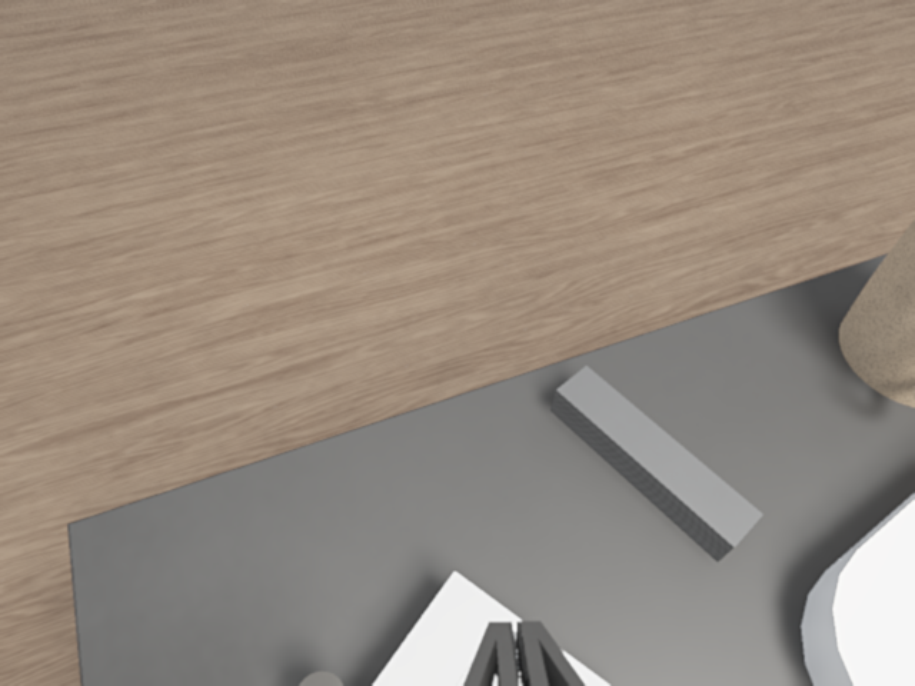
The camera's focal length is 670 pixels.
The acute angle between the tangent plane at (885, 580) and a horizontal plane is 0 deg.
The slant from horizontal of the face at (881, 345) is 86 deg.
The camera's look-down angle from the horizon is 54 deg.
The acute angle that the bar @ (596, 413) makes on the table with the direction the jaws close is 48 deg.
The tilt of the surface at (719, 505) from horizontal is 0 deg.
